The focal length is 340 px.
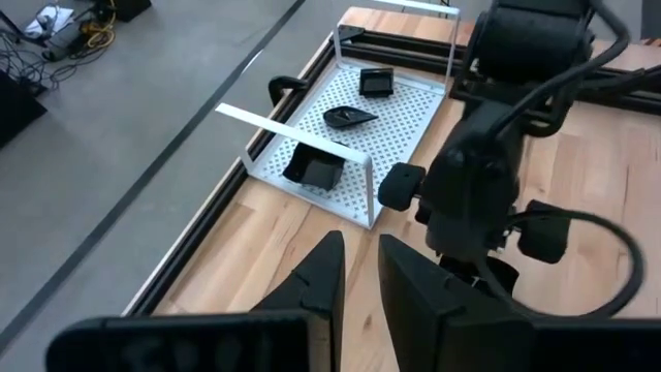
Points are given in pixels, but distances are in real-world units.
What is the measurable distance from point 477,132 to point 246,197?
0.408m

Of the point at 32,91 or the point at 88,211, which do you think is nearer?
the point at 88,211

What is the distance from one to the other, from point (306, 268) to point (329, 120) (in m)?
0.534

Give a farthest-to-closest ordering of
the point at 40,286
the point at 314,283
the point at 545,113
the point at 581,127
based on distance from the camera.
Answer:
the point at 40,286, the point at 581,127, the point at 545,113, the point at 314,283

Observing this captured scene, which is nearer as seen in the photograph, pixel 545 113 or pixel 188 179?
pixel 545 113

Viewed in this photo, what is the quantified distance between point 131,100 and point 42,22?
1198 millimetres

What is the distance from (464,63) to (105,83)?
2.714m

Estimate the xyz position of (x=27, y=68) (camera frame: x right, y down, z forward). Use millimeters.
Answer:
(-2187, -859, 2367)

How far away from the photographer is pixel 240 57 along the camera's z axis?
7.397 ft

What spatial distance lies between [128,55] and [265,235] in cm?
261.6

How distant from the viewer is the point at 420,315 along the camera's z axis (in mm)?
68

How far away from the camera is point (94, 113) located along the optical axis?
2.126 metres

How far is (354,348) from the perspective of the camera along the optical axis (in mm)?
405

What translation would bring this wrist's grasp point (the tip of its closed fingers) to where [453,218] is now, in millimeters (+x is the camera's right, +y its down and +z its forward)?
(80, 3, 140)

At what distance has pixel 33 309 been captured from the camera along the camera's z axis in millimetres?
1430

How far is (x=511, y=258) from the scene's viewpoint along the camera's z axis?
437 millimetres

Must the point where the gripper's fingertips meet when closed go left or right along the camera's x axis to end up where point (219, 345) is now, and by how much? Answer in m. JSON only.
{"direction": "left", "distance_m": 0.022}

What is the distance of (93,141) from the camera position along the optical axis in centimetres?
198.5

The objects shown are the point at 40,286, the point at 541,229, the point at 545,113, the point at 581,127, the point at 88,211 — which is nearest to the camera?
the point at 545,113

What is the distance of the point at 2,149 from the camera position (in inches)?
80.42

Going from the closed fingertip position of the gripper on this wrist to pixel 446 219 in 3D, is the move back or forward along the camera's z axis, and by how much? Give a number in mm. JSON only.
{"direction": "forward", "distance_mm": 145}

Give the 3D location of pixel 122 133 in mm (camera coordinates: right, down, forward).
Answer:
(-1264, -330, 1987)

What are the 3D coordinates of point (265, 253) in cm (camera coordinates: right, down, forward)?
(-9.8, 9.5, 48.8)

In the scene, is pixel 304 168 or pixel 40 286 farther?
pixel 40 286

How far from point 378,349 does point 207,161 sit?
1.574 m

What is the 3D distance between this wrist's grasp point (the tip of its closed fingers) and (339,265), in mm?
29

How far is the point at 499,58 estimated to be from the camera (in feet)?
0.794
